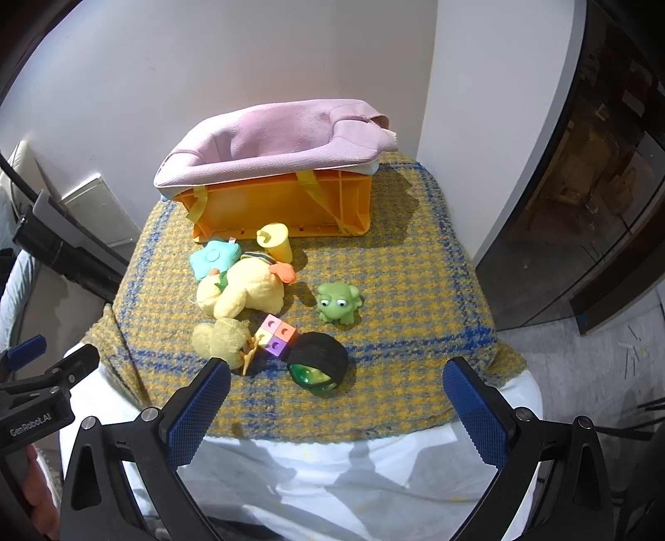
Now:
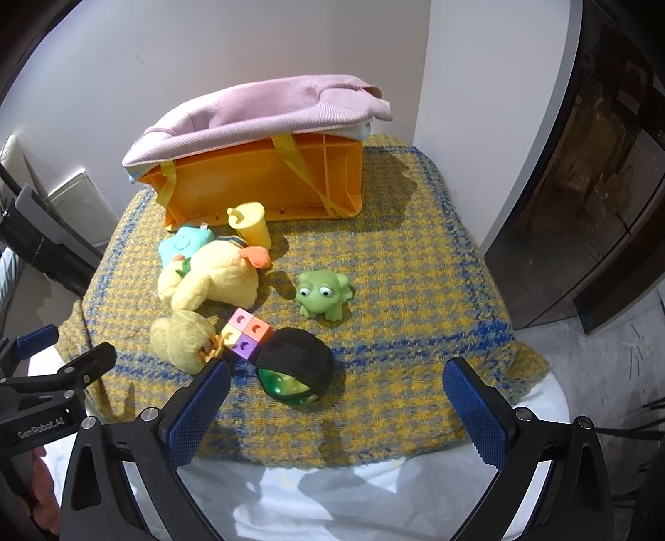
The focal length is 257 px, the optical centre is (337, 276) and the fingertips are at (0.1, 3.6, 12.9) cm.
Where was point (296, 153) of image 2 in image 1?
[316, 185]
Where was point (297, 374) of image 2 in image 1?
[321, 368]
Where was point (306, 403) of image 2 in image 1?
[327, 390]
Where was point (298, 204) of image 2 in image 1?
[315, 223]
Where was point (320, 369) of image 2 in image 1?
[338, 364]
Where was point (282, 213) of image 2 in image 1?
[301, 230]
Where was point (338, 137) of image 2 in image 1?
[352, 172]
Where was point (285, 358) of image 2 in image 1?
[311, 356]
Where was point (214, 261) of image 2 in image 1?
[248, 276]
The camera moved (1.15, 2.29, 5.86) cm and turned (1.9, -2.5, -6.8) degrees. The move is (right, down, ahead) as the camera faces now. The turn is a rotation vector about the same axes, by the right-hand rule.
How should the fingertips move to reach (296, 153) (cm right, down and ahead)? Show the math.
Match in image 1: (316, 185)
Lens distortion: too large to triangulate
Depth: about 23.0 cm
Right of the camera: about -4.1 cm
Down from the camera: about -12.0 cm
From the fingertips = (right, down, depth) - fingertips = (-4.1, -12.0, 23.0) - (0.1, 3.6, 12.9) = (-4.2, -15.6, 10.1) cm
Between the fingers? no
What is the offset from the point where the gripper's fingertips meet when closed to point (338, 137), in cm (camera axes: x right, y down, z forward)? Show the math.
Match in image 1: (352, 172)
Lens distortion: too large to triangulate
Depth: about 22.4 cm
Right of the camera: about 0.1 cm
Down from the camera: about -13.5 cm
From the fingertips = (right, down, depth) - fingertips = (0.1, -13.5, 22.4) - (0.1, 3.6, 12.9) = (0.0, -17.1, 9.5) cm
Between the fingers? no
